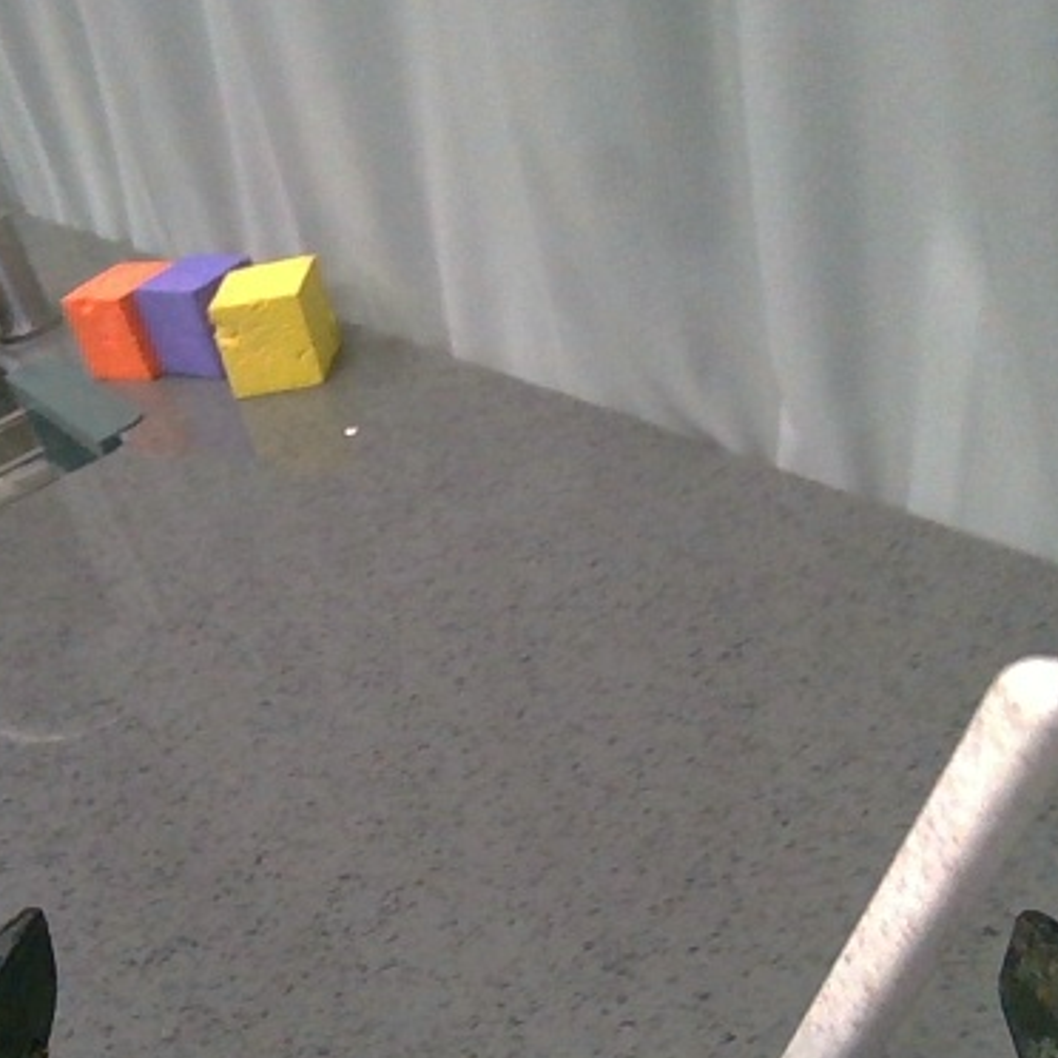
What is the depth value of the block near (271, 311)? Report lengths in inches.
about 26.3 in
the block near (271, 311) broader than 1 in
yes
